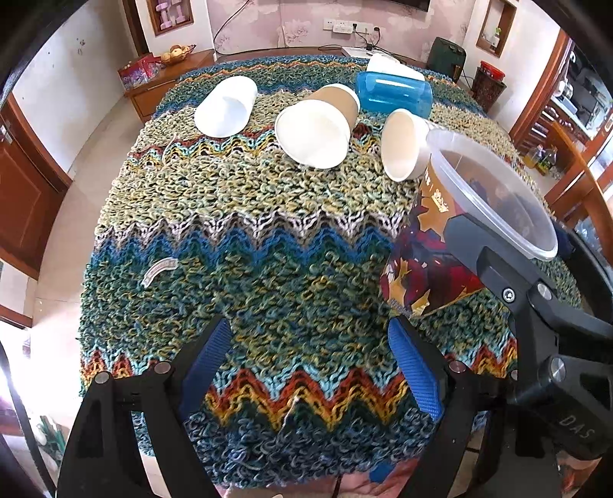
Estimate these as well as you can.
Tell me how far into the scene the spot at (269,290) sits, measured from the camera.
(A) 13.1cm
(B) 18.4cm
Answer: B
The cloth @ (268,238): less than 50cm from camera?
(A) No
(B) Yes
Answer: B
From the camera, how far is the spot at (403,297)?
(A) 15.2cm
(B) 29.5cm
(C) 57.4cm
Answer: A
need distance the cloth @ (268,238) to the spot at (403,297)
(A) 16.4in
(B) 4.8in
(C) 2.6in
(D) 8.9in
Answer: B
